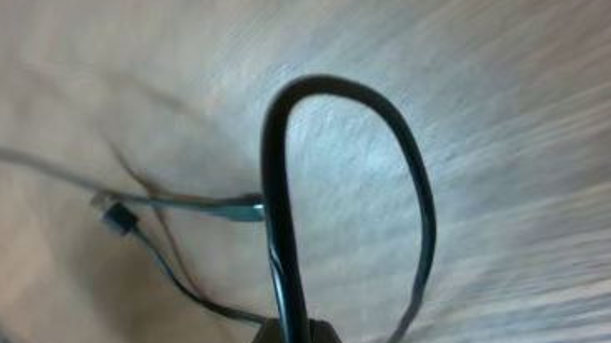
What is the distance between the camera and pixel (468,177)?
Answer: It's roughly 0.175 metres from the lens.
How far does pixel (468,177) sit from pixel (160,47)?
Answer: Best guess: 0.173 metres.
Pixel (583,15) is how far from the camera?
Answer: Roughly 0.141 metres.
